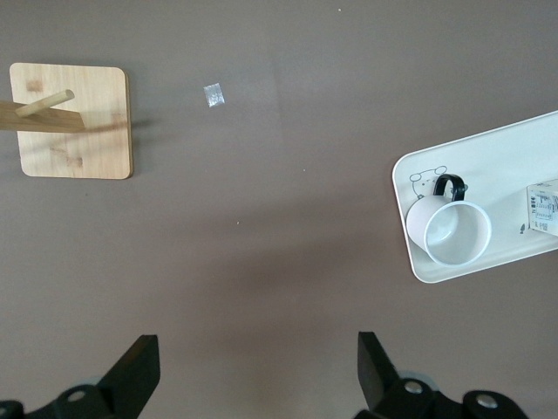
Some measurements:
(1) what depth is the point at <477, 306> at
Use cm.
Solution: 57.3cm
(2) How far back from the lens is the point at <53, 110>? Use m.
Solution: 0.432m
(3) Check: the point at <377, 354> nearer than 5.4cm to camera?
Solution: no
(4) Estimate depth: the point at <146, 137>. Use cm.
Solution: 50.3cm
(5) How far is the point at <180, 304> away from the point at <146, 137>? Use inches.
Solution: 10.7in
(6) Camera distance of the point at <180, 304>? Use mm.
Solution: 558mm
